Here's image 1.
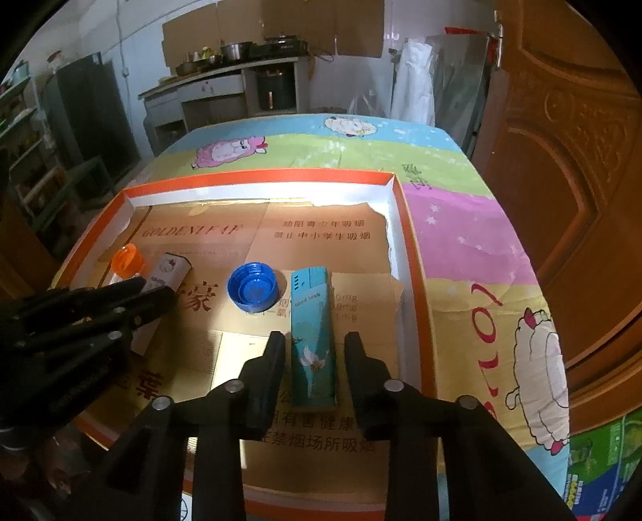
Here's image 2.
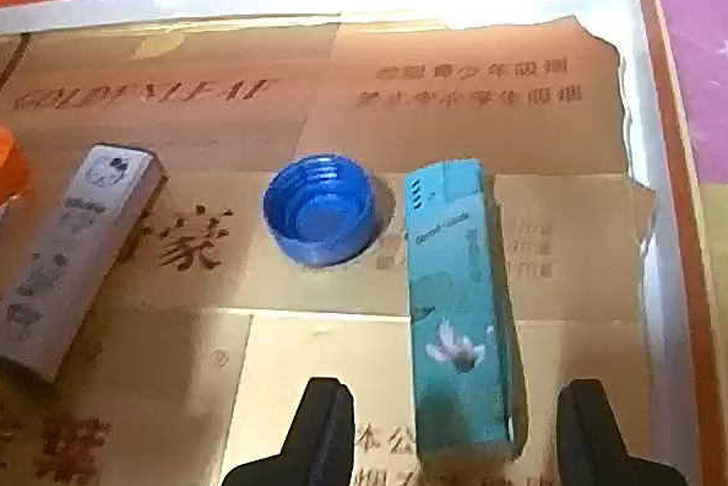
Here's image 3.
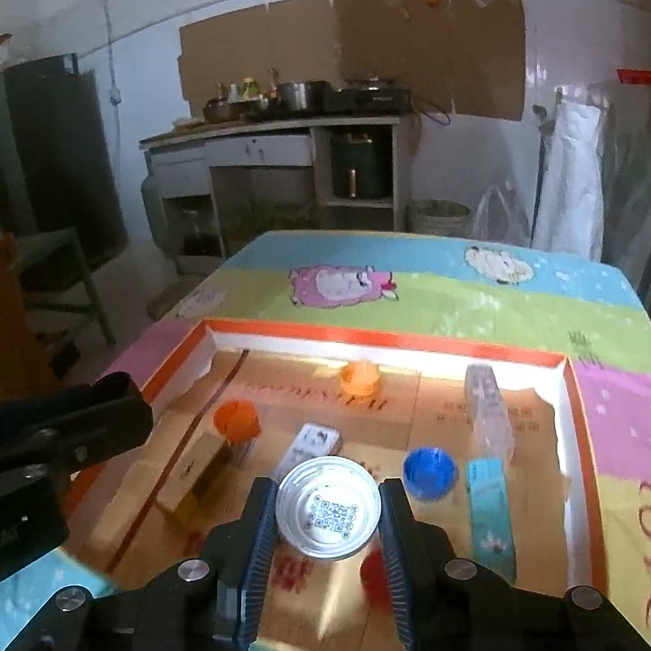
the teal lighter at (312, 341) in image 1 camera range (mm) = 121
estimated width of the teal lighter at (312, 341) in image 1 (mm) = 22
